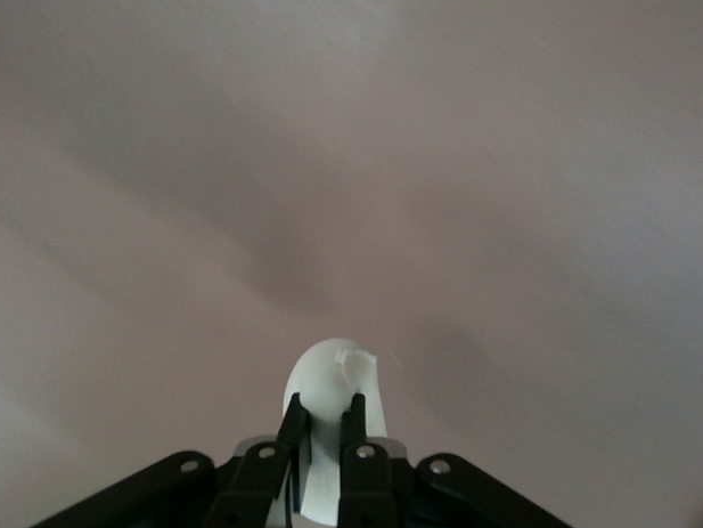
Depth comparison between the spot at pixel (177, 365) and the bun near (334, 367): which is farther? The spot at pixel (177, 365)
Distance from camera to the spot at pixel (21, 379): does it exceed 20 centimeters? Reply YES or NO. YES
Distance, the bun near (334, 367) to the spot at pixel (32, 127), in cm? 25.7 centimeters
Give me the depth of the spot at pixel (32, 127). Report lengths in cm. 27.5 centimeters
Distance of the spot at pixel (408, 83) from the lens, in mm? 228 millimeters
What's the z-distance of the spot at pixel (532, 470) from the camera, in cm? 29.3 centimeters
